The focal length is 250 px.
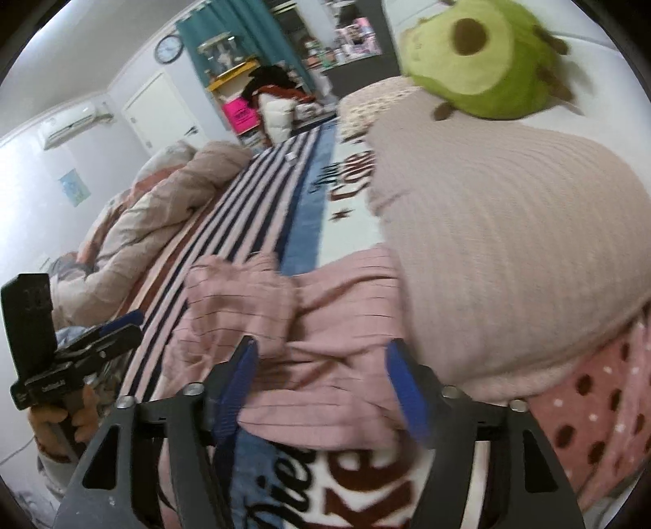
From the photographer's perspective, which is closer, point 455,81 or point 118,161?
point 455,81

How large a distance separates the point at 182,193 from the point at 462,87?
92.3cm

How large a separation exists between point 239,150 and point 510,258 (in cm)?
116.8

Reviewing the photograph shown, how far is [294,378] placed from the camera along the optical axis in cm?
15.5

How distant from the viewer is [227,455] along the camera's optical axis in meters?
0.203

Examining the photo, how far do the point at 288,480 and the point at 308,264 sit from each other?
288 millimetres

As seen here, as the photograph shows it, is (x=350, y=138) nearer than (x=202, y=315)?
No

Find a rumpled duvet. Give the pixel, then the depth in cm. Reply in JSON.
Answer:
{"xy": [162, 212], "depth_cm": 76.9}

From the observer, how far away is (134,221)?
0.710 m

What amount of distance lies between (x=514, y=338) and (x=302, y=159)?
0.818m

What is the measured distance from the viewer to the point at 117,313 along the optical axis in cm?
60.7

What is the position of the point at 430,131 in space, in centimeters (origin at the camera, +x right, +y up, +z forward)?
(18.6, 24.5, 34.0)

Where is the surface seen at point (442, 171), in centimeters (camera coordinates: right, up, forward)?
(14.0, 12.2, 24.5)

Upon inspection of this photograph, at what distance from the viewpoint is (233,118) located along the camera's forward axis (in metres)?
2.255

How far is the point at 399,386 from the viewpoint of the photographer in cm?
8.5

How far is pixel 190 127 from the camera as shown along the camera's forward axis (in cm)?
250.8

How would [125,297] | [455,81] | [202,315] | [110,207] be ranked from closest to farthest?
[202,315], [455,81], [125,297], [110,207]

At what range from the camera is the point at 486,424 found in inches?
2.10

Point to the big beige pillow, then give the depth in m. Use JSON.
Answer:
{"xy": [508, 243], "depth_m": 0.127}
